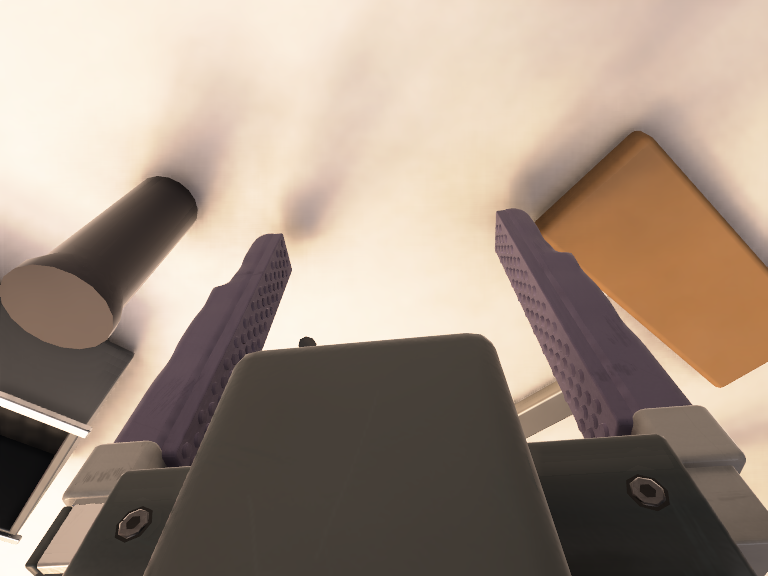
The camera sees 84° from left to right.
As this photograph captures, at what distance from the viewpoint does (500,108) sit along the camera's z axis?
15.3 centimetres

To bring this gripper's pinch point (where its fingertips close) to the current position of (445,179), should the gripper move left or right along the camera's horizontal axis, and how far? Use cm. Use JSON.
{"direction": "right", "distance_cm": 2.2}

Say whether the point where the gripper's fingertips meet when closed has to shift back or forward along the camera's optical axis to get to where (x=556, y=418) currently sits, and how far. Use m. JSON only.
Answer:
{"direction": "forward", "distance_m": 0.066}

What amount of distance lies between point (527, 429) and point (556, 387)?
0.032 meters

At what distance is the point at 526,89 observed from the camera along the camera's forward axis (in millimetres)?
149

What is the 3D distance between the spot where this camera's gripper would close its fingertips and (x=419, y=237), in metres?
0.019

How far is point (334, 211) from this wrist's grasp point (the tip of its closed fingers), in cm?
2.7

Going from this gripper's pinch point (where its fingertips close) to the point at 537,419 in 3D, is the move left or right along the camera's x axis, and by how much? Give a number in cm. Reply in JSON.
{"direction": "right", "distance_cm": 8.1}

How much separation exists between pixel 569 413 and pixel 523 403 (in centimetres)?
2.5

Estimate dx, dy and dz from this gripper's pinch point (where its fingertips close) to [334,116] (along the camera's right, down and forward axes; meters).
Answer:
(-0.020, -0.043, -0.013)

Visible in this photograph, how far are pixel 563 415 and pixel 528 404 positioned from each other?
0.021 meters

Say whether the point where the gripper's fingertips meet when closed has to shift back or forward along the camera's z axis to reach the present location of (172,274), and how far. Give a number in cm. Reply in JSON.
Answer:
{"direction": "forward", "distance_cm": 2.4}

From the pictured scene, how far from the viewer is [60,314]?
0.379ft

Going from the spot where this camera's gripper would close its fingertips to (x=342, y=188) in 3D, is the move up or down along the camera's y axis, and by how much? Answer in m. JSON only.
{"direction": "up", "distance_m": 0.021}

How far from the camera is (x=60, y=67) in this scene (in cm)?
14.5

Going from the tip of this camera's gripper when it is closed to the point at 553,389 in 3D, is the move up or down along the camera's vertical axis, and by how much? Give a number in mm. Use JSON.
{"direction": "down", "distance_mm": 71}

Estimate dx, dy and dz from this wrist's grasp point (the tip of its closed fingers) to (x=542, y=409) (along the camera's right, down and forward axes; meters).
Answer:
(0.082, 0.083, 0.062)

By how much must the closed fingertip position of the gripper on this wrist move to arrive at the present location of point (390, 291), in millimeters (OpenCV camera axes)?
(1, 20, 29)

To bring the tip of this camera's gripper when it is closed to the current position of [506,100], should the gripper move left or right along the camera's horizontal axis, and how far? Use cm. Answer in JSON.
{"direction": "right", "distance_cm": 4.1}

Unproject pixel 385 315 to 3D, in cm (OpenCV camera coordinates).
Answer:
(0.1, 1.3, 20.4)
